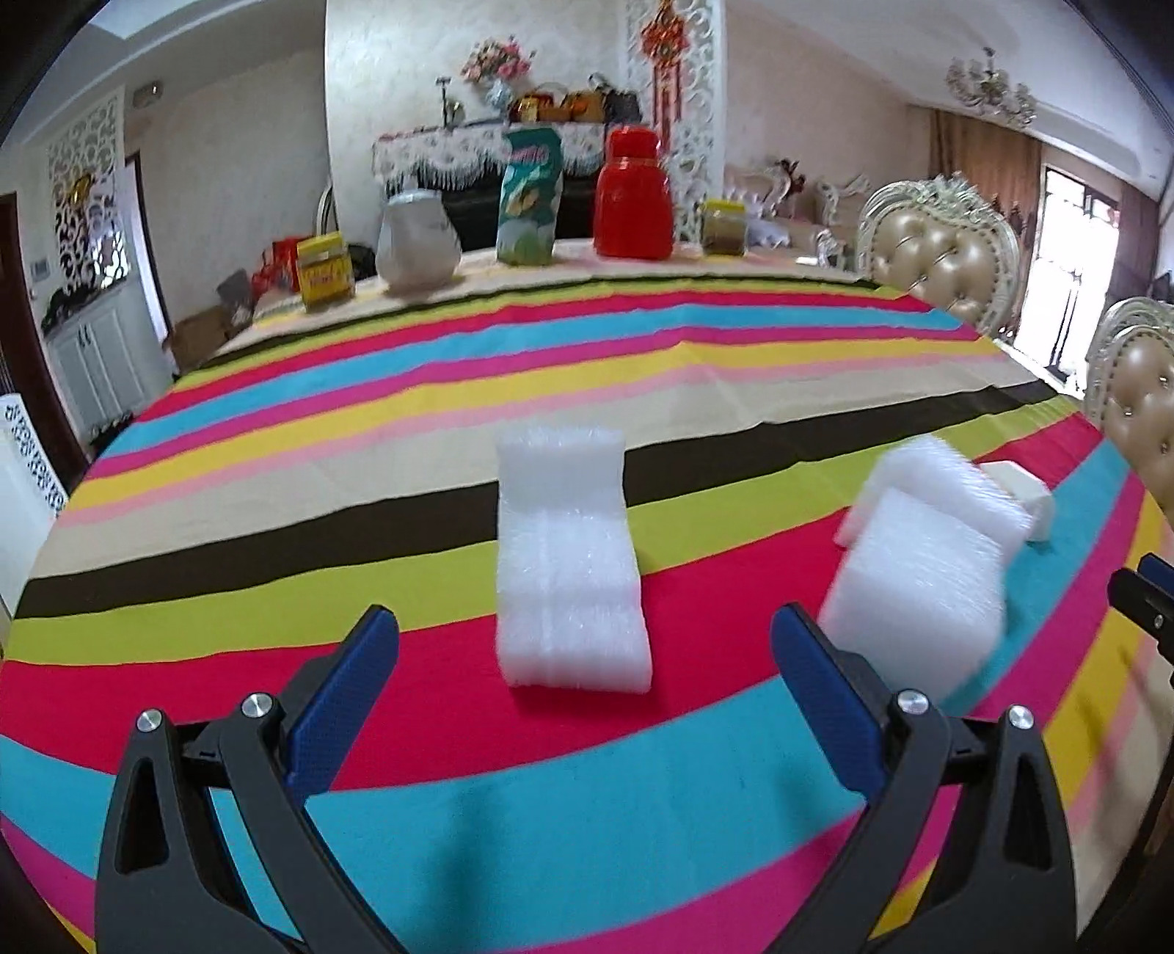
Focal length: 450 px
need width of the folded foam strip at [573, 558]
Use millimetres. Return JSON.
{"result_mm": 50}
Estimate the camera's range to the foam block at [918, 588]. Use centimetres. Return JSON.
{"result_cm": 12.2}
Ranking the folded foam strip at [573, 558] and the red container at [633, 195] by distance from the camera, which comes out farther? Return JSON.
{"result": "red container"}
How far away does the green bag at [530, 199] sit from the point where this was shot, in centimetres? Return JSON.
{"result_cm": 59.0}
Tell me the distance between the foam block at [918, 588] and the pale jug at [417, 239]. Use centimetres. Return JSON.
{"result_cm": 62.9}
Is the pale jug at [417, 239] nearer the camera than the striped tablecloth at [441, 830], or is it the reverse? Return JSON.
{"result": "striped tablecloth"}
